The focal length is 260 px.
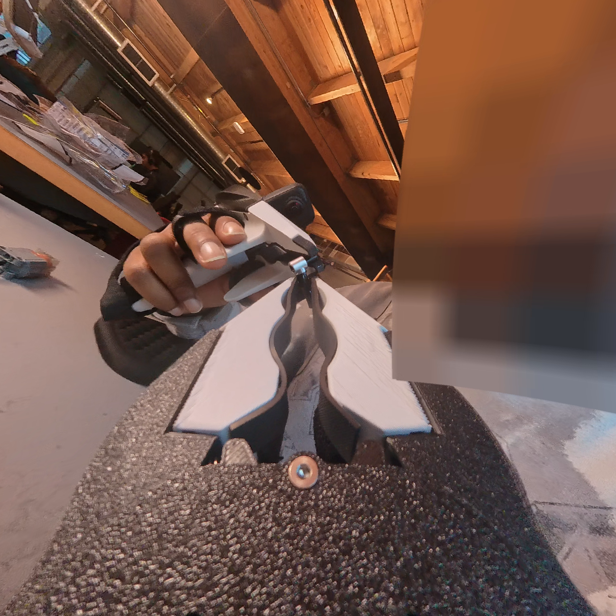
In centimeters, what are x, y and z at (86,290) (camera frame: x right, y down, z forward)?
(-29.4, -2.3, 34.3)

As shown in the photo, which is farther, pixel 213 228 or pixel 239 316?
pixel 213 228

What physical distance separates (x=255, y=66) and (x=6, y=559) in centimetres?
445.9

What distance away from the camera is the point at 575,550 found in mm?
156

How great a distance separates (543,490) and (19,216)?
2.255 ft

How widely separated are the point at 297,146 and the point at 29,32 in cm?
381.1

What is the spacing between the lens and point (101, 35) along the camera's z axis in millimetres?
4629

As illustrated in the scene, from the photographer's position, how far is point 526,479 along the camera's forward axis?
0.184 meters

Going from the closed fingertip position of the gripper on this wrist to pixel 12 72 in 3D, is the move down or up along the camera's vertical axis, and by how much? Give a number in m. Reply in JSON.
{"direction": "up", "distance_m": 0.860}

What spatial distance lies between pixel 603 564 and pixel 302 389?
0.783ft

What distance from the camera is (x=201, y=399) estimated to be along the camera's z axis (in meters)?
0.071

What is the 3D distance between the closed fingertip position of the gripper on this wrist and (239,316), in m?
0.059

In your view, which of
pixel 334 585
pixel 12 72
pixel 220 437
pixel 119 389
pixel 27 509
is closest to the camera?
pixel 334 585

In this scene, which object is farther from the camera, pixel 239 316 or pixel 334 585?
pixel 239 316

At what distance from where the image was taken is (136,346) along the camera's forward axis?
0.279 m

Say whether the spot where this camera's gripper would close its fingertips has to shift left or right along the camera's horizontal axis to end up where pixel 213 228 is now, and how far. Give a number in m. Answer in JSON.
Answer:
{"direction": "left", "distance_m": 0.065}

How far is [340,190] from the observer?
4318mm

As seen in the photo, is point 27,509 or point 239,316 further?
point 27,509

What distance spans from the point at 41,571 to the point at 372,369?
7.8cm

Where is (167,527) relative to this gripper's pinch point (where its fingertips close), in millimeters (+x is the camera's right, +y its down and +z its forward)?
(-24, 52, -108)

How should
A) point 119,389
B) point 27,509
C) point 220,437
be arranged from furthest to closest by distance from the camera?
point 119,389 > point 27,509 > point 220,437

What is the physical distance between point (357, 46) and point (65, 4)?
18.267 ft

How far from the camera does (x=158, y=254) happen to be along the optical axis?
18.0cm

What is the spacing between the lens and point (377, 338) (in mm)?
93

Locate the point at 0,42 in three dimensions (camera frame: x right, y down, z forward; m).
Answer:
(-0.835, -0.720, 0.701)

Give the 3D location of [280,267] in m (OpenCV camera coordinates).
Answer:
(-0.019, -0.028, 0.179)

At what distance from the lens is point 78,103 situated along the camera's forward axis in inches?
192.27
